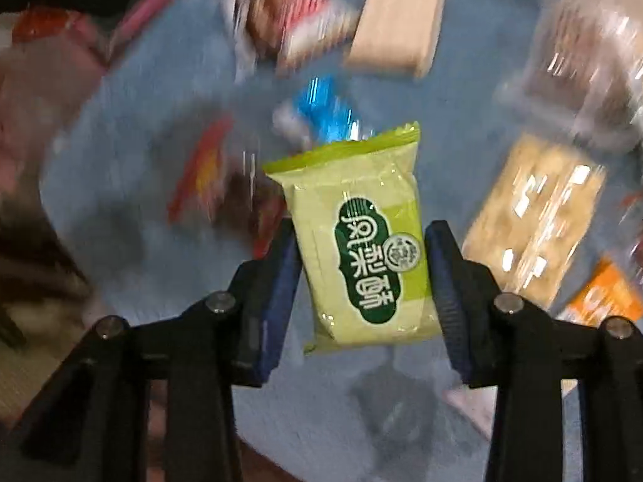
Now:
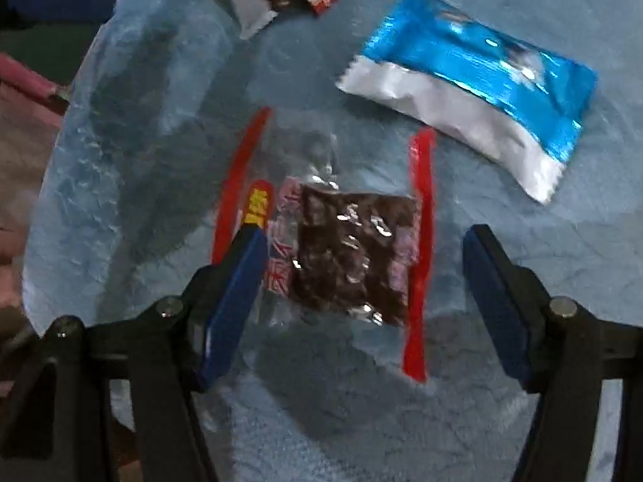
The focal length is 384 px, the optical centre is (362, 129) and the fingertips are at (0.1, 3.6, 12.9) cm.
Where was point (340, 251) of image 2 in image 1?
[241, 196]
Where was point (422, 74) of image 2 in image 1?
[309, 128]
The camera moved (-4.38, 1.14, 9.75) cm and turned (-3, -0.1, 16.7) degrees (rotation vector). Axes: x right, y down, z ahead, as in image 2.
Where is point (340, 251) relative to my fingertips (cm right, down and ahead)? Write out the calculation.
In image 1: (241, 196)
Lens distortion: too large to triangulate
Estimated depth: about 10.3 cm
Right of the camera = (x - centre x) * depth / focal length = (340 - 362) * 10.3 / 384 = -0.6 cm
Down from the camera = (y - centre y) * depth / focal length = (251 - 129) * 10.3 / 384 = 3.3 cm
Offset = (right, down, depth) - fingertips = (-0.6, 3.3, 10.3) - (0.1, 3.6, 12.9) = (-0.7, -0.3, -2.6) cm
Between the fingers? yes
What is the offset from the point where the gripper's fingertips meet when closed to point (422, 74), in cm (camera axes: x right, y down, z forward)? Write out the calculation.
In image 1: (309, 128)
Lens distortion: small
Without the rotation = (309, 128) rotated by (3, 0.1, -16.7) degrees = (309, 123)
Shift in x = 309 - 422 = -113 px
Pixels from centre = 309 - 362 = -53 px
Depth = (focal length * move right - pixels from centre * move ahead) / shift = (384 * (-4.38) - (-53) * 9.75) / (-113) = (-1681.92 - (-516.75)) / (-113) = -1165.17 / (-113) = 10.3 cm
Right of the camera = (x - centre x) * depth / focal length = (422 - 362) * 10.3 / 384 = 1.6 cm
Down from the camera = (y - centre y) * depth / focal length = (74 - 129) * 10.3 / 384 = -1.5 cm
Offset = (right, down, depth) - fingertips = (1.6, -1.5, 10.3) - (0.1, 3.6, 12.9) = (1.5, -5.1, -2.6) cm
Between the fingers? no
